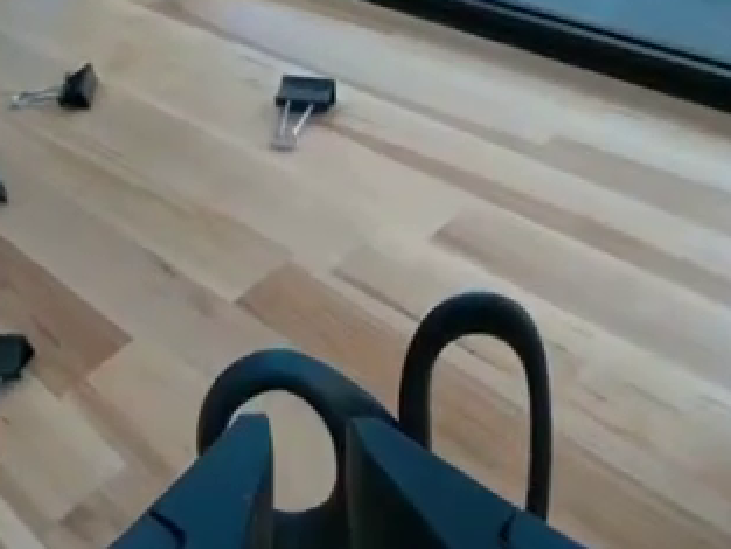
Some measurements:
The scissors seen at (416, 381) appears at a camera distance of 146 mm.
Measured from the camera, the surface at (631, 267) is 373 mm away.
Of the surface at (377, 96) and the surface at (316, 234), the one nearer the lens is the surface at (316, 234).
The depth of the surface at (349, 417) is 144 mm.
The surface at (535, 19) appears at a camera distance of 514 mm.
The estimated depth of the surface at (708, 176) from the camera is 423 mm.
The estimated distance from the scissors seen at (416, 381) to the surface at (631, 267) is 254 mm.
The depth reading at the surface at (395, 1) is 563 mm.
